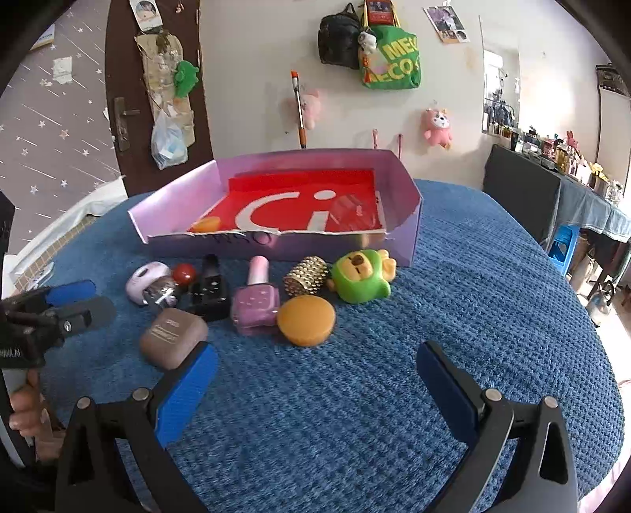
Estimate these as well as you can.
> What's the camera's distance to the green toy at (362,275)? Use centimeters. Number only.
16.6
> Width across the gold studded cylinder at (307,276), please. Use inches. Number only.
1.0
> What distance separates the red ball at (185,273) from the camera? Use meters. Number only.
0.198
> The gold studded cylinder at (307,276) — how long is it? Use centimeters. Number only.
3.8
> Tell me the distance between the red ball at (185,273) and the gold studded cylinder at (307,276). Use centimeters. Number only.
11.5
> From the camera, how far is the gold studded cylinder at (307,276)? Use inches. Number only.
7.1
